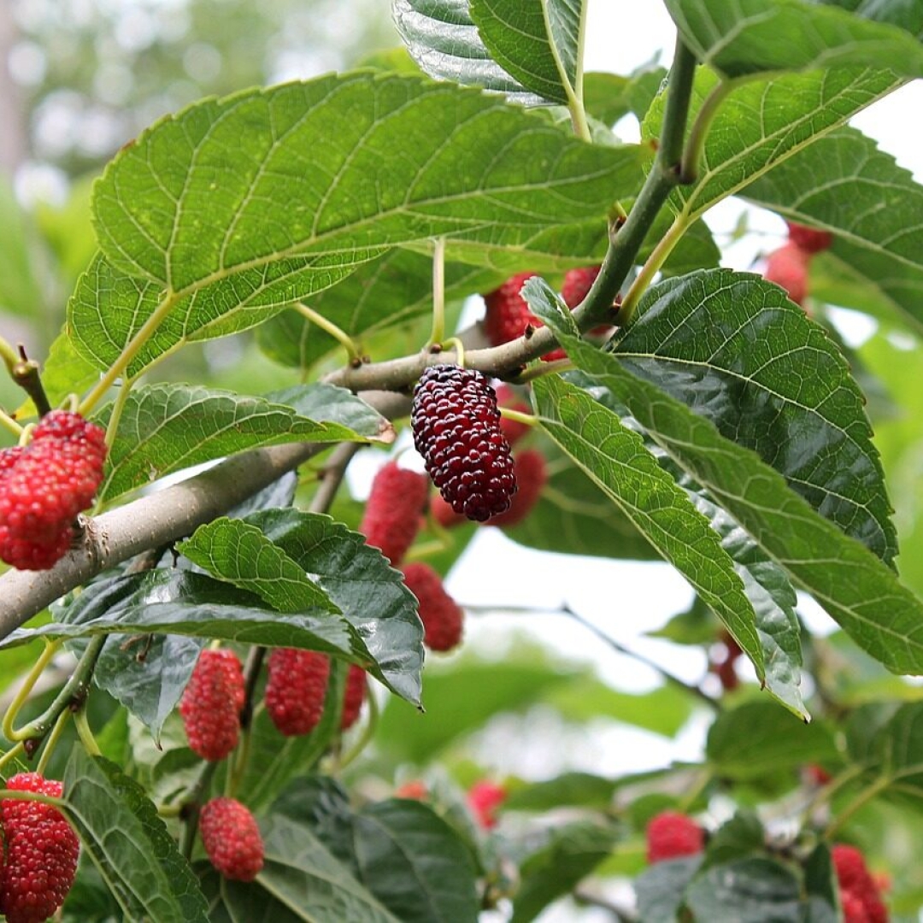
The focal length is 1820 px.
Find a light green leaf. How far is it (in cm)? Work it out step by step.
Location: (647, 501)
Edge pixels: (544, 379), (763, 673)
Span in pixels = sqrt((763 - 544)**2 + (673 - 379)**2) = 367 px
Real span ~ 6.0 cm
Depth = focal length * real span / span in pixels = 1820 * 6.0 / 367 = 29.8 cm
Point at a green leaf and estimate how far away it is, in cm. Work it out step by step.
Location: (337, 200)
Edge pixels: (83, 279), (637, 149)
Span in pixels = sqrt((637 - 83)**2 + (279 - 149)**2) = 569 px
Real span ~ 8.7 cm
Depth = focal length * real span / span in pixels = 1820 * 8.7 / 569 = 27.8 cm
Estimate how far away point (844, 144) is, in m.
0.38
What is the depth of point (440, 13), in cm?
34.9
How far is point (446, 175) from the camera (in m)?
0.28
